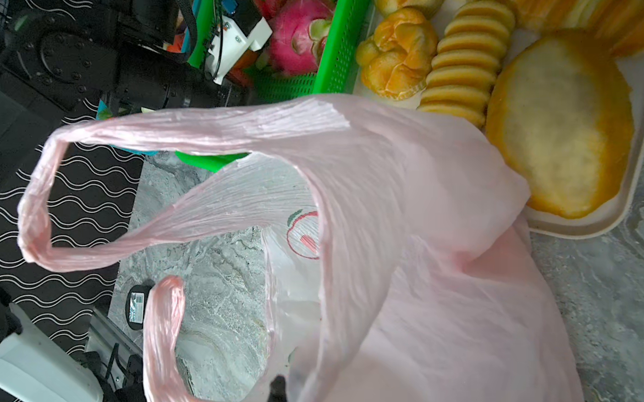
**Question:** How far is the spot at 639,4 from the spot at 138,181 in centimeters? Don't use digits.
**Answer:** Eighty-four centimetres

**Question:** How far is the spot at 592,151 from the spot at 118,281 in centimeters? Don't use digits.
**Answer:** Eighty centimetres

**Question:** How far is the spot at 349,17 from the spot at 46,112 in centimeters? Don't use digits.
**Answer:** Thirty-one centimetres

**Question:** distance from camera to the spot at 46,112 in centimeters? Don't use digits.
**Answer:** Twenty-four centimetres

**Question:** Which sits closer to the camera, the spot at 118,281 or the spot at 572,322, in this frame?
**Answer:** The spot at 572,322

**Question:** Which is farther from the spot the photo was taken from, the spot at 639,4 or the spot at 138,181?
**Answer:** The spot at 138,181

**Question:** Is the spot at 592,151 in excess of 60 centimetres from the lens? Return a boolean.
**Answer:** False

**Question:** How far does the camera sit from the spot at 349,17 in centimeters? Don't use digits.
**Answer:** Thirty-six centimetres

